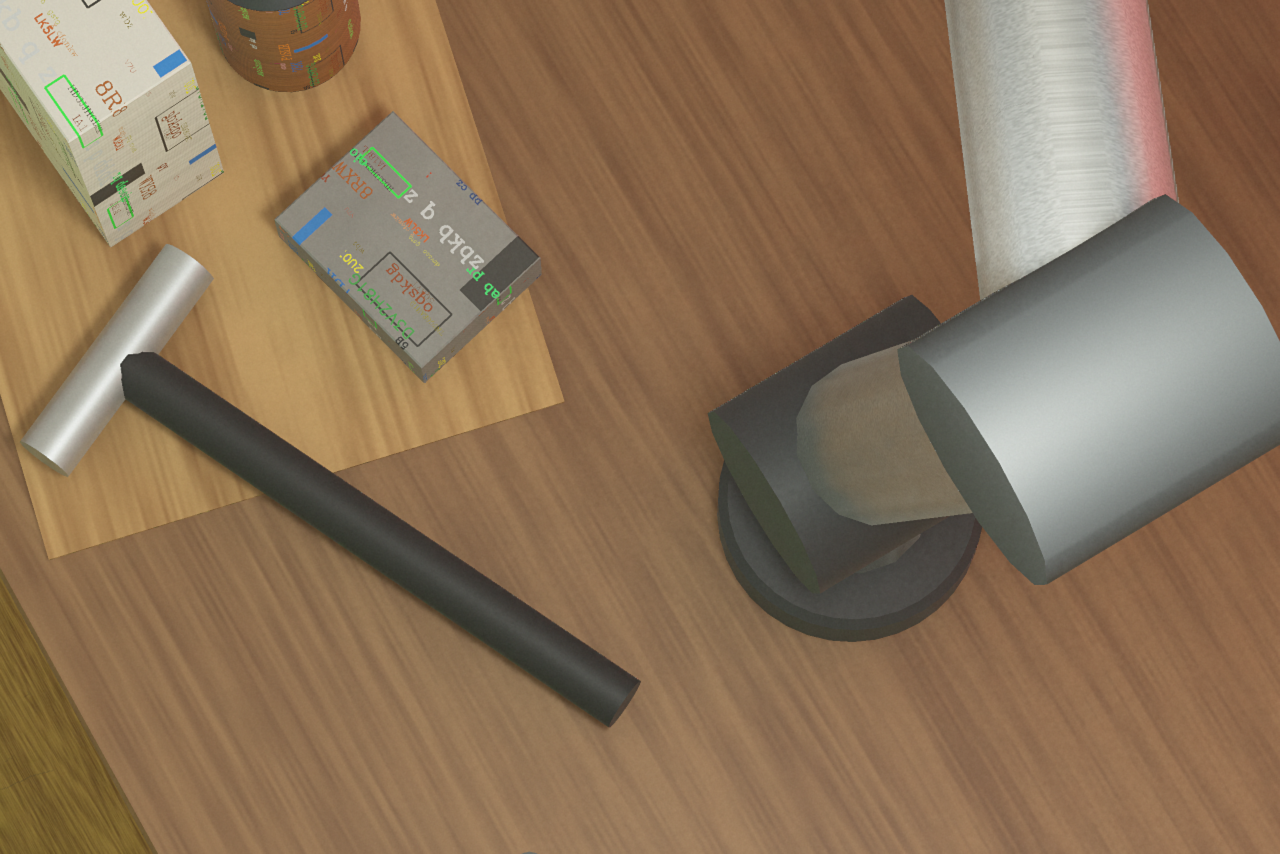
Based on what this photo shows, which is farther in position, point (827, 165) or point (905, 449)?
point (827, 165)

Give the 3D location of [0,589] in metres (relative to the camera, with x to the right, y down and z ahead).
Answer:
(-0.401, 0.102, 2.938)

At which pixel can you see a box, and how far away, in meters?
(408, 246), 2.081 meters

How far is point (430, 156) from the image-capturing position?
2091mm

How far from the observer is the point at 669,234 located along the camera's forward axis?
2.11 metres

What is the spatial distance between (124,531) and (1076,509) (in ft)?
2.37

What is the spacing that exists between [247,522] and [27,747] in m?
0.87

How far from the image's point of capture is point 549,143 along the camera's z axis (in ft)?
6.97

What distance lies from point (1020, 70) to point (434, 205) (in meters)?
0.59

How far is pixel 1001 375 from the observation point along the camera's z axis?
145.4 cm

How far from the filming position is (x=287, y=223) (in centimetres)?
208.4

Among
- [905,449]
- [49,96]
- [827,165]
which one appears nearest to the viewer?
[905,449]

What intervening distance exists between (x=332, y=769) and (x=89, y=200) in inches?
10.68

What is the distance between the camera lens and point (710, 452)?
2.09 meters

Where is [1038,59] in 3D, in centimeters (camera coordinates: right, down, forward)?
(13.1, -12.1, 154.0)

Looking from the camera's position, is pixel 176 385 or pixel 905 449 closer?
pixel 905 449

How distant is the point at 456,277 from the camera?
6.817 feet

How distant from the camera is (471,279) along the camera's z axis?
6.816ft
